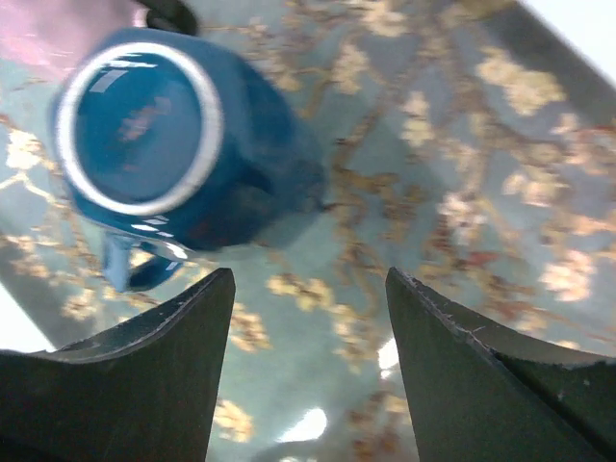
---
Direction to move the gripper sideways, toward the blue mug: left.
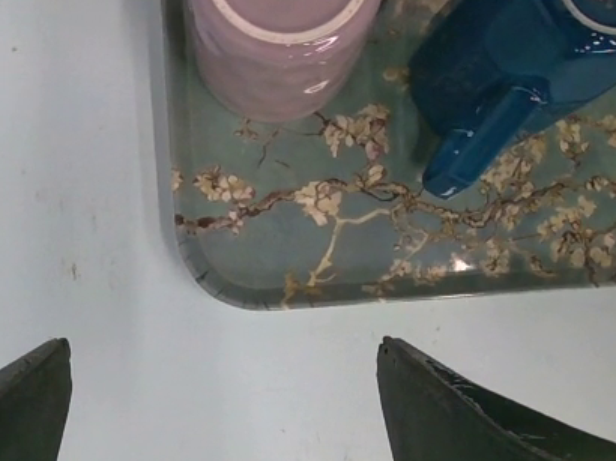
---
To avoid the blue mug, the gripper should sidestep left.
